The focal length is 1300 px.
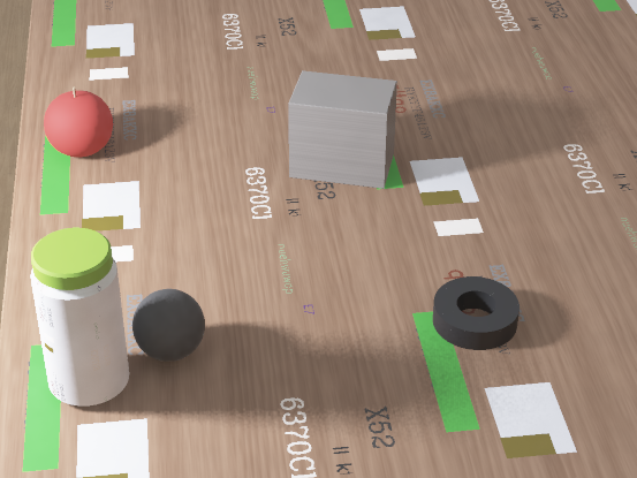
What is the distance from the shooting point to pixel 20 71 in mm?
2638

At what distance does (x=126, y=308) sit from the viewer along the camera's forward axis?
1.079 metres

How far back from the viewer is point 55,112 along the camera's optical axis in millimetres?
1218

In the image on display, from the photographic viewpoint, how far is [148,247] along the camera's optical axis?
1143mm

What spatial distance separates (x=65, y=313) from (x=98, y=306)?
24mm

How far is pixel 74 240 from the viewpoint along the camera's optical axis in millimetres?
938

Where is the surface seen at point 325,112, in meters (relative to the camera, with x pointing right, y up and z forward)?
(0.006, 0.114, 1.173)

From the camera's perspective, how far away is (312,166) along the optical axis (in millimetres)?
1213

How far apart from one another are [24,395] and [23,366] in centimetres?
3.2

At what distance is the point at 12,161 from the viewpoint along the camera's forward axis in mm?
2384

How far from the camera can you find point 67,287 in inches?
35.94

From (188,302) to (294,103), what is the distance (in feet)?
0.831

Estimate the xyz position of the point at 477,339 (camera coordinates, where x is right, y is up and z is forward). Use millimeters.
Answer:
(126, -79, 1033)

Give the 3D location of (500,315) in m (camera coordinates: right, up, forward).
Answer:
(0.145, -0.061, 1.045)

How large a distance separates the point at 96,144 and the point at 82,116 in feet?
0.102

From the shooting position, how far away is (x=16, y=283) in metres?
1.103
